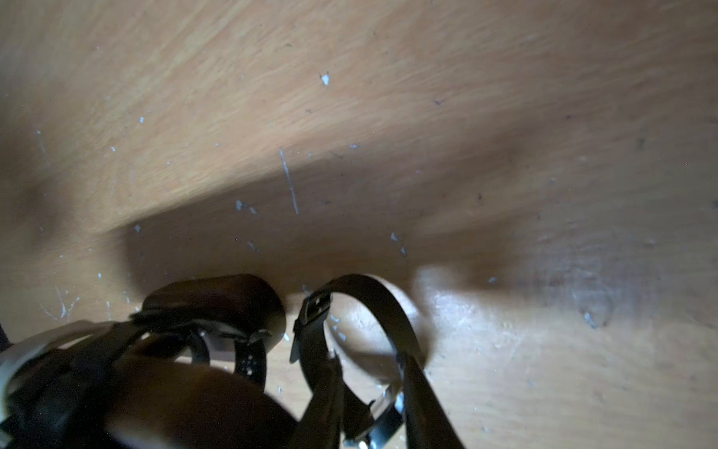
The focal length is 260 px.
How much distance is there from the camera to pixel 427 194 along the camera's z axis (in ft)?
0.353

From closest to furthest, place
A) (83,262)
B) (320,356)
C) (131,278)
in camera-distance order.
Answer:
(320,356)
(131,278)
(83,262)

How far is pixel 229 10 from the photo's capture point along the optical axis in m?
0.127

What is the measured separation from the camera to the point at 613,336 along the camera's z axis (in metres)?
0.092

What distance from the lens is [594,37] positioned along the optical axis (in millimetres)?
75

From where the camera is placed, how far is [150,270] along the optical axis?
0.721ft

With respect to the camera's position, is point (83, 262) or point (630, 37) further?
point (83, 262)

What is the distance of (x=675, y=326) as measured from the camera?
0.275ft

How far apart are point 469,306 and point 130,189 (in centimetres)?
24.5

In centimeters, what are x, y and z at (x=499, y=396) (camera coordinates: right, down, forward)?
(6.3, 7.2, 11.7)

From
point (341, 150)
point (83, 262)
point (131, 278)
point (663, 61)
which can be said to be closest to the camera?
point (663, 61)

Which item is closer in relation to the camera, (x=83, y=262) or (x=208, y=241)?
(x=208, y=241)

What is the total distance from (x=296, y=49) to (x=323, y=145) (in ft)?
0.131

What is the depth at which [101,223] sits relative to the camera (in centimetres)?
23.5

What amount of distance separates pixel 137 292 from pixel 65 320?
19.9 cm

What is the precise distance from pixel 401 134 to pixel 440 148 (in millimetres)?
17

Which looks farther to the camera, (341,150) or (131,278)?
(131,278)

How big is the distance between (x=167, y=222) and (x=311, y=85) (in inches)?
5.86

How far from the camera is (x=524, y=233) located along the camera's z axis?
0.315ft

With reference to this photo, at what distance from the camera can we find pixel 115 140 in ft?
0.640

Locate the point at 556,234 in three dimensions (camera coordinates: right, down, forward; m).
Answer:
(0.071, 0.003, 0.092)

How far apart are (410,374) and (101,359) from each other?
11.3 centimetres

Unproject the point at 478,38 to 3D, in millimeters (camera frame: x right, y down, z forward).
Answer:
(41, -59, 87)
